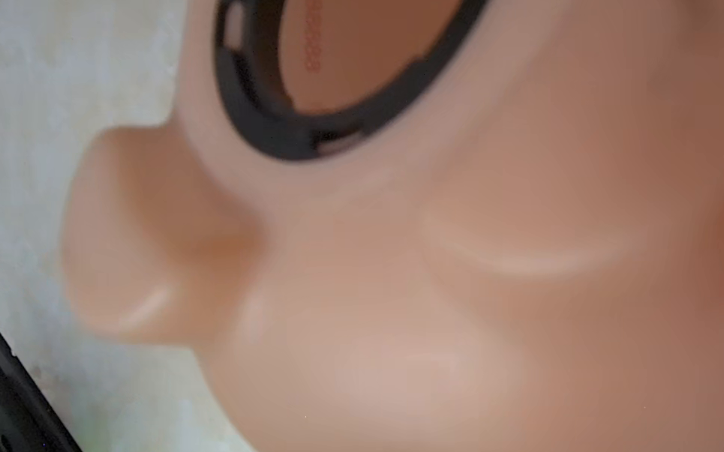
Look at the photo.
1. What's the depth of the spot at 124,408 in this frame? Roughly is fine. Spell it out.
Twenty-five centimetres
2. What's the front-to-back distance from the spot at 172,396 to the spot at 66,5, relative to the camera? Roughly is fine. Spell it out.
Six centimetres
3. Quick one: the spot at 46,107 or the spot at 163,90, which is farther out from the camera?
The spot at 46,107
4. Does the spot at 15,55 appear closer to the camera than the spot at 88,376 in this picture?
No
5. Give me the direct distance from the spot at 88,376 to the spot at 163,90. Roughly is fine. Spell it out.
Fourteen centimetres
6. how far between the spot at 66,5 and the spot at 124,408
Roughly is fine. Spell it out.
Nineteen centimetres
